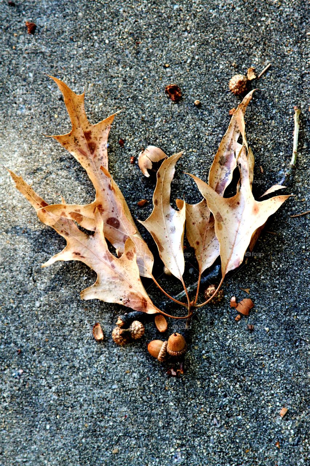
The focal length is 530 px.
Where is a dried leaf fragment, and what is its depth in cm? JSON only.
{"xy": [167, 220], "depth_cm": 33.9}
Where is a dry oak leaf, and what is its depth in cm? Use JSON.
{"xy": [101, 180], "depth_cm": 34.5}
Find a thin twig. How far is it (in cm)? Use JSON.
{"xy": [294, 146], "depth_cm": 35.3}
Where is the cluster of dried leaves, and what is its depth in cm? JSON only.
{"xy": [162, 221], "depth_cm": 33.9}
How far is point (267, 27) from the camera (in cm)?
36.7
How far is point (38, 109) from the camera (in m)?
0.370
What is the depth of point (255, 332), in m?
0.339
